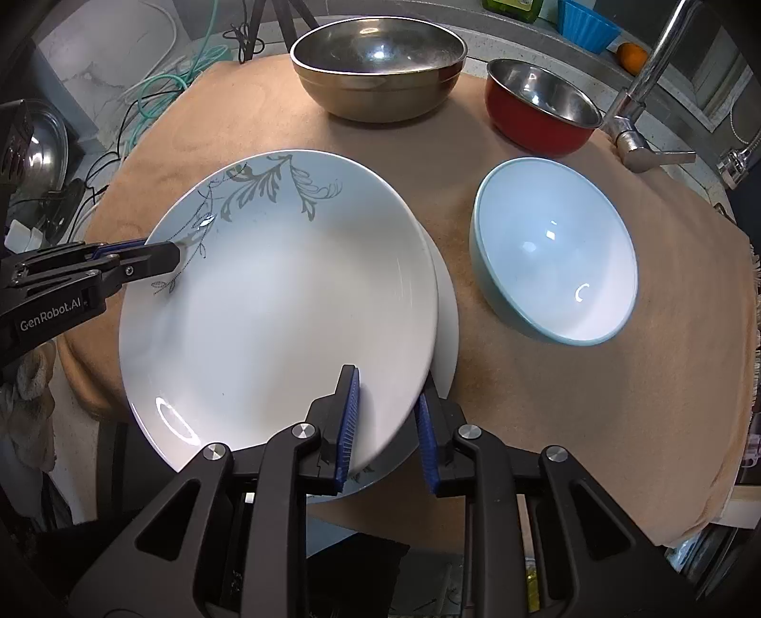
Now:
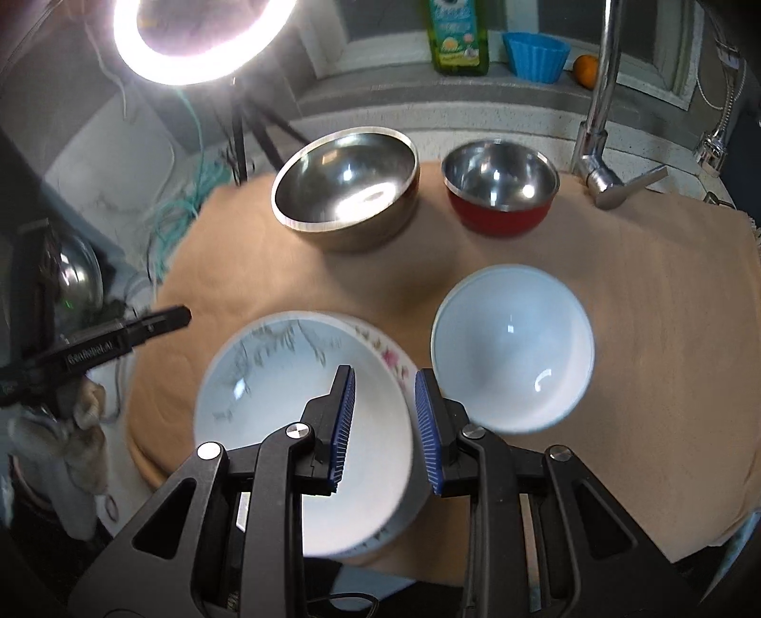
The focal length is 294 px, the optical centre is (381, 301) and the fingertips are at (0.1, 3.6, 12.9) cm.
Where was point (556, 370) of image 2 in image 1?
[597, 288]
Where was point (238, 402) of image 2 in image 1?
[187, 266]
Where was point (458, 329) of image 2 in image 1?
[502, 208]
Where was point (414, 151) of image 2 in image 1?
[463, 43]
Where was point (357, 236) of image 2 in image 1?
[380, 95]
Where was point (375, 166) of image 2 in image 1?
[409, 54]
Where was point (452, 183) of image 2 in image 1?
[497, 79]
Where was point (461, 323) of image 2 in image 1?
[505, 204]
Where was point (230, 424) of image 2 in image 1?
[170, 298]
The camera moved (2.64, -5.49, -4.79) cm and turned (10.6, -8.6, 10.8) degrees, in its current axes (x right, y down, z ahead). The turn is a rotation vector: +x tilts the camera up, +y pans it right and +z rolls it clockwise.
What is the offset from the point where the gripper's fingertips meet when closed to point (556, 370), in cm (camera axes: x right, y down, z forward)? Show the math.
In image 1: (597, 288)
Lens distortion: too large to triangulate
Depth by eye ≈ 17.0 cm
Right of the camera ≈ 11.9 cm
Down from the camera ≈ 4.7 cm
From the fingertips = (right, down, depth) - fingertips = (11.9, 4.7, 17.0) - (0.1, 3.6, 12.9) = (11.8, 1.1, 4.1) cm
Between the fingers? no
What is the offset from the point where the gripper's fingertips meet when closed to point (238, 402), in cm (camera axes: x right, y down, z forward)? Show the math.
In image 1: (187, 266)
Lens distortion: too large to triangulate
Depth by eye ≈ 22.2 cm
Right of the camera ≈ -12.4 cm
Down from the camera ≈ 8.8 cm
From the fingertips = (right, down, depth) - fingertips = (-12.4, 8.8, 22.2) - (0.1, 3.6, 12.9) = (-12.5, 5.2, 9.3) cm
Between the fingers? no
